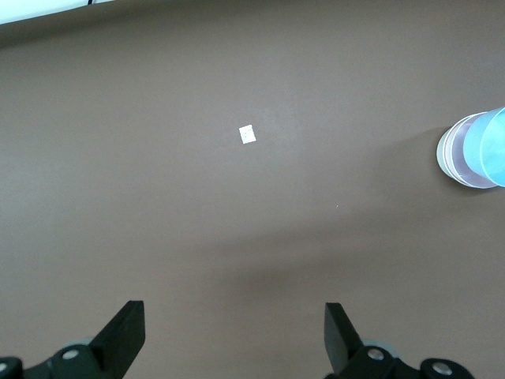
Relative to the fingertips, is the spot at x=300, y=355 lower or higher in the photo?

Lower

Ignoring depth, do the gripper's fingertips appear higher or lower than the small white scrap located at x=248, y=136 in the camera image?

Lower

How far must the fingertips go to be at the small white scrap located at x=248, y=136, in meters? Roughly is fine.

Roughly 0.43 m

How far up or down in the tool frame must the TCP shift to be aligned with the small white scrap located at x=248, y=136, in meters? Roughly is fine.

Up by 0.13 m

